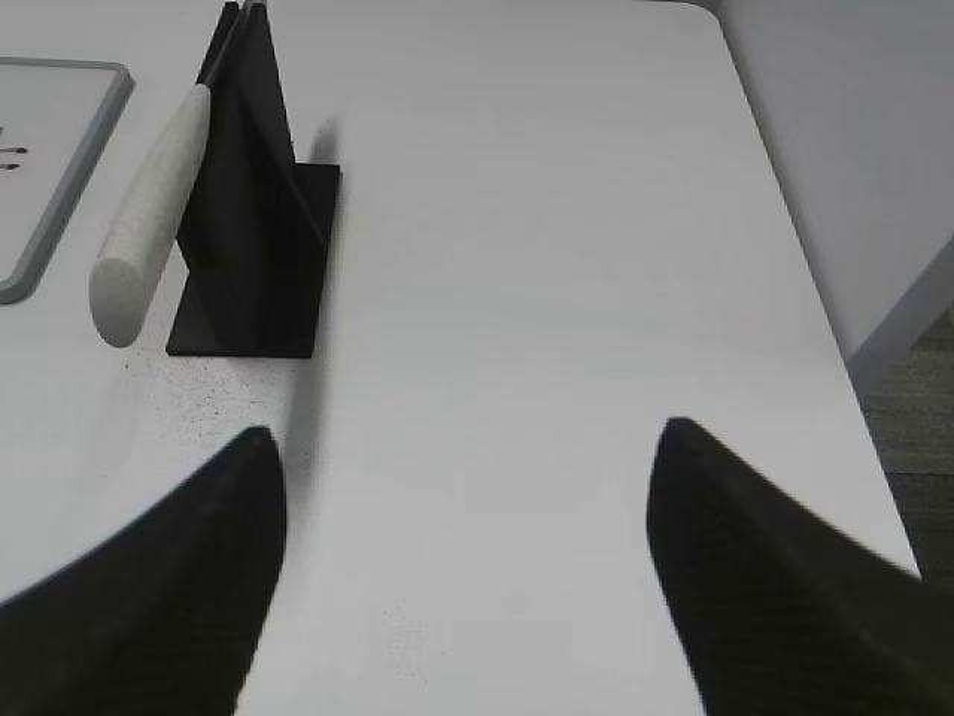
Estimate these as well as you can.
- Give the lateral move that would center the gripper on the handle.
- 113mm to the left
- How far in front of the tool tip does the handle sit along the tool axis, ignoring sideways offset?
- approximately 144mm
